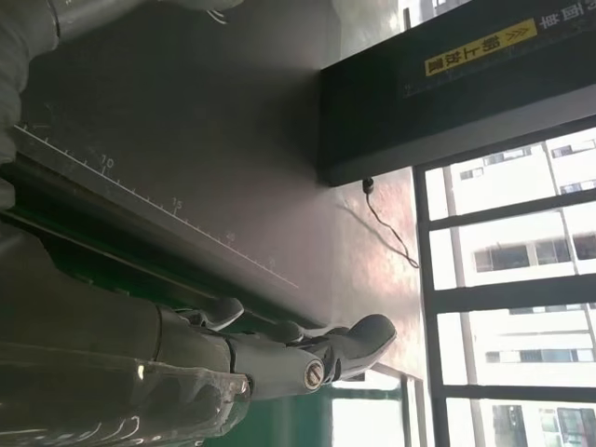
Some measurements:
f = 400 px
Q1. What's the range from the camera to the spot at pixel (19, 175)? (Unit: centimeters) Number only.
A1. 17.9

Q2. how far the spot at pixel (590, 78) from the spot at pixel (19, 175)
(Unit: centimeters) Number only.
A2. 35.4

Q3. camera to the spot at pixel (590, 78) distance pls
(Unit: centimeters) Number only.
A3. 28.1

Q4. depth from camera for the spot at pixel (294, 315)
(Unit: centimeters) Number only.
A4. 34.7

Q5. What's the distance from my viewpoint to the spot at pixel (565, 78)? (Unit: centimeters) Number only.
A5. 29.0

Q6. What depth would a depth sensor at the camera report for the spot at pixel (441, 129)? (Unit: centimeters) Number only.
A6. 33.1

